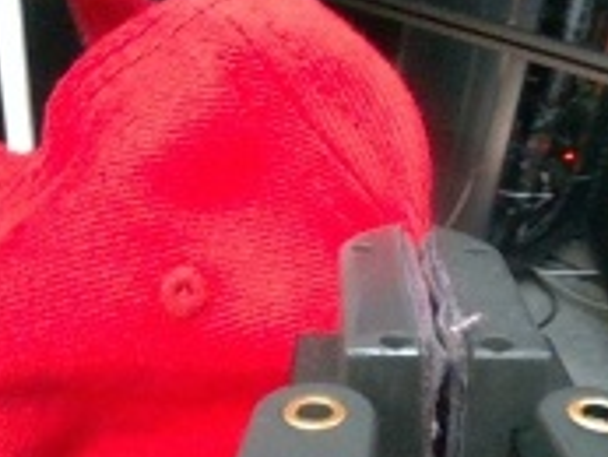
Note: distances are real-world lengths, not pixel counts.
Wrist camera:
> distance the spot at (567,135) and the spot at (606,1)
0.361 m
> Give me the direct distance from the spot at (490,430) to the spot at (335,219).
0.050 m
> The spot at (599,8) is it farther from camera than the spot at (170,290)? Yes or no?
Yes
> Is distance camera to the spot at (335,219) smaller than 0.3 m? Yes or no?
Yes
